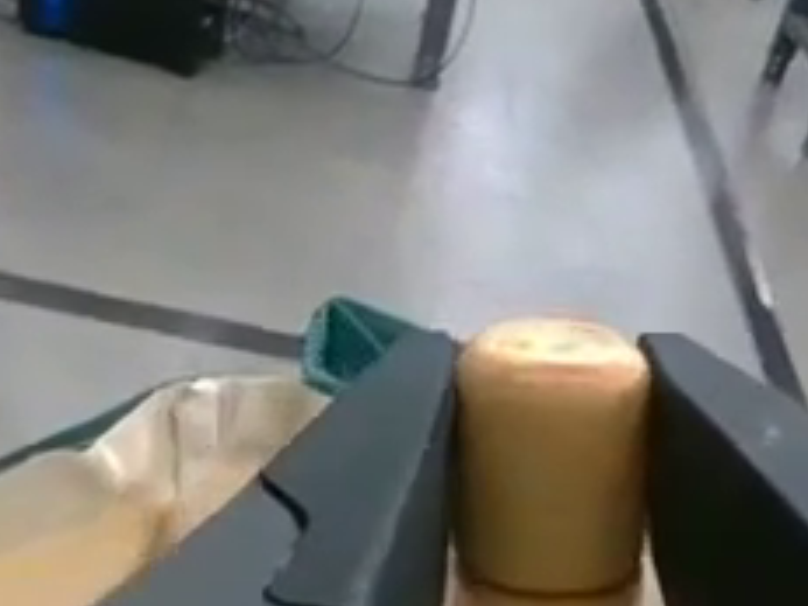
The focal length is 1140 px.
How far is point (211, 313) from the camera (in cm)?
198.2
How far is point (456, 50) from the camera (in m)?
3.438
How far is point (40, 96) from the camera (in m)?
2.560
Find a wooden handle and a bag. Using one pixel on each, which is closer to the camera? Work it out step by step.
Wooden handle: pixel (550, 516), depth ≈ 9.1 cm
Bag: pixel (29, 541), depth ≈ 19.3 cm
Compare the depths: 9.1 < 19.3
Closer to the camera: wooden handle
